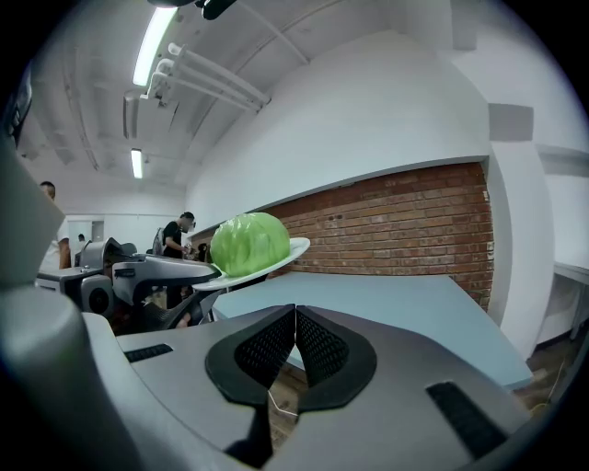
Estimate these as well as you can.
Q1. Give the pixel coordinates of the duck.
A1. This photo doesn't show any duck.

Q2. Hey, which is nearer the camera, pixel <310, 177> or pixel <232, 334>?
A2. Pixel <232, 334> is the nearer one.

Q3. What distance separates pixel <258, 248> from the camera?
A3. The depth is 12.4 cm.

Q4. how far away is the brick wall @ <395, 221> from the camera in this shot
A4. It's about 77.6 cm away.

